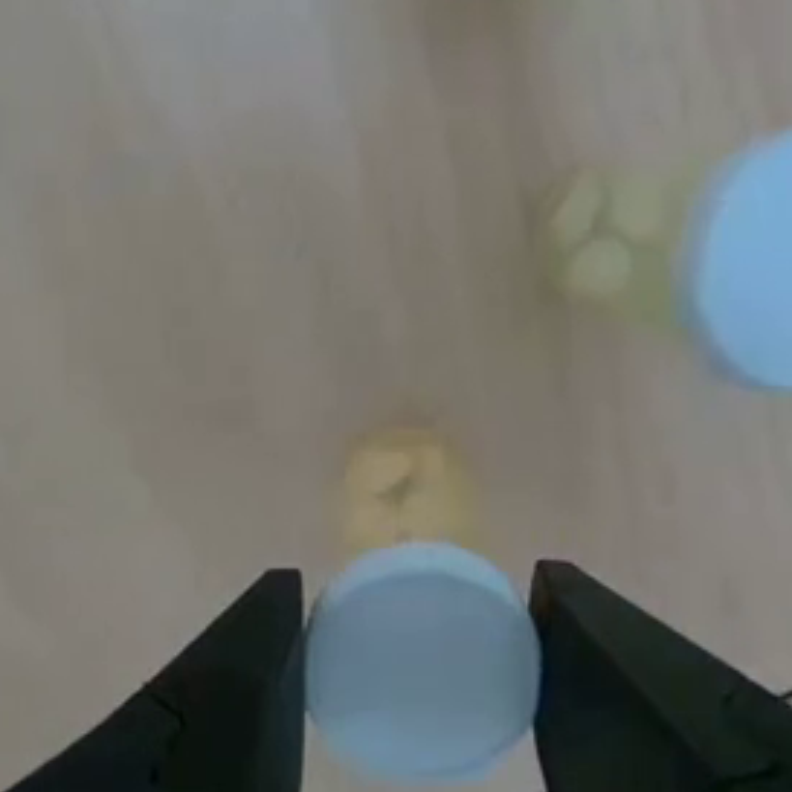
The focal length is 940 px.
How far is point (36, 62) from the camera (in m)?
0.137
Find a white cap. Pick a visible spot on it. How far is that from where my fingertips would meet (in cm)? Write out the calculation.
Where the fingertips would meet: pixel (398, 610), depth ≈ 10.9 cm
White cap: pixel (425, 662), depth ≈ 9.5 cm
Ahead = object depth - fingertip depth = 9.5 - 10.9 = -1.4 cm
Right of the fingertips ≈ 0.1 cm
Down from the fingertips ≈ 0.3 cm
Distance = √(ahead² + right² + down²) = √((-1.4)² + 0.1² + 0.3²) = 1.4 cm
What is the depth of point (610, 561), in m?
0.167
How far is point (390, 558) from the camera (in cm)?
9.7
